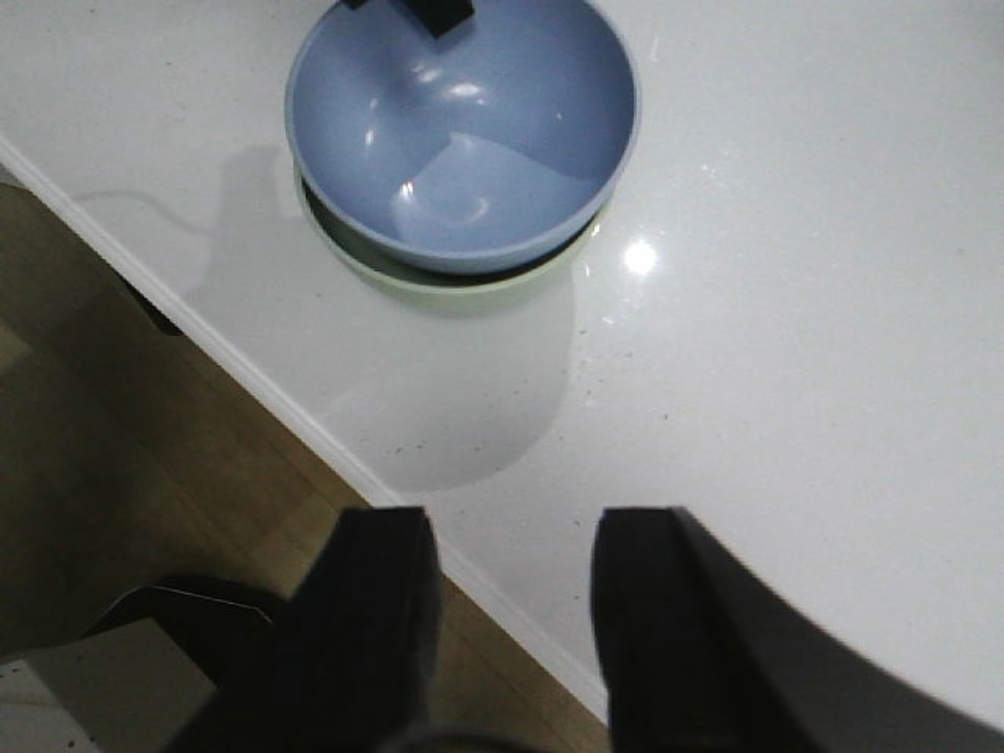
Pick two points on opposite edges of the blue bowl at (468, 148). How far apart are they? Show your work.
Physical size ≈ 13.3 cm
Edge pixels: (289, 137), (632, 137)
Size in the image = 632 - 289 = 343 px
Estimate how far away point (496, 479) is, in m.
0.326
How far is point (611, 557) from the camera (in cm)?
9.8
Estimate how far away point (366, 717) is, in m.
0.070
